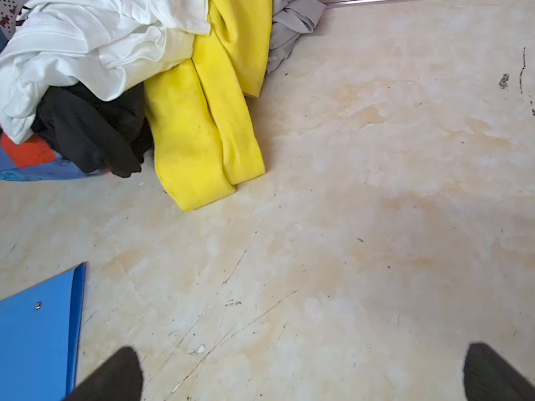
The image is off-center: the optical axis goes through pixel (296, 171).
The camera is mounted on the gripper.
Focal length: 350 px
Input: What move, in meters along the camera axes (x forward, y right, z down), would bring the gripper's fingertips exactly to the blue folder?
Output: (0.248, -0.294, 0.138)
